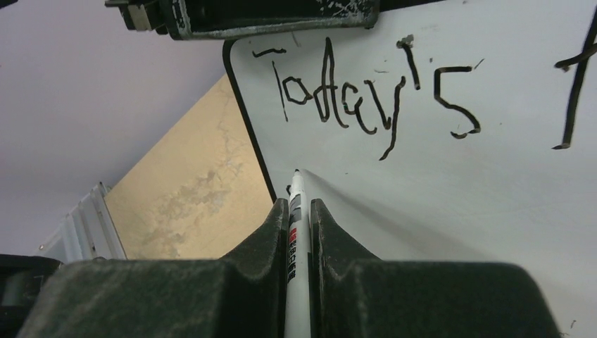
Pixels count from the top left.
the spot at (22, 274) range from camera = 28.3 centimeters
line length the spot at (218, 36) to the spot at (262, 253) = 9.2 centimeters
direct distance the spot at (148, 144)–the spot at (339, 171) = 50.2 centimeters
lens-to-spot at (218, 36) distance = 12.9 centimeters
